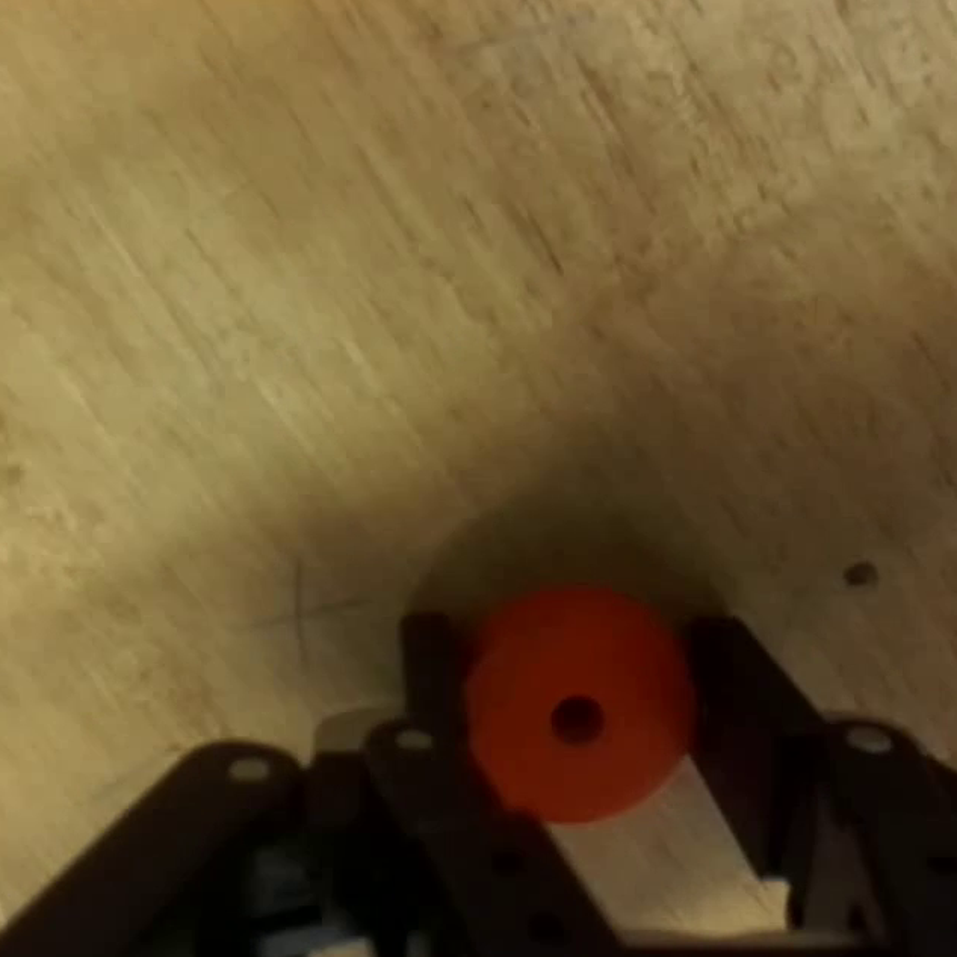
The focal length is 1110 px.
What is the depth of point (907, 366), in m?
0.157
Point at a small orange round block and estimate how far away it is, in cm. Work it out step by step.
Position in the image: (576, 788)
Endpoints: (569, 587), (592, 821)
Size in pixels = sqrt((592 - 569)**2 + (821 - 587)**2) = 235 px
True size ~ 3.4 cm
Distance from the camera = focal length * true size / size in pixels = 1110 * 3.4 / 235 = 16.1 cm
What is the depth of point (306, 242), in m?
0.152
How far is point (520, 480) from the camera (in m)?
0.161
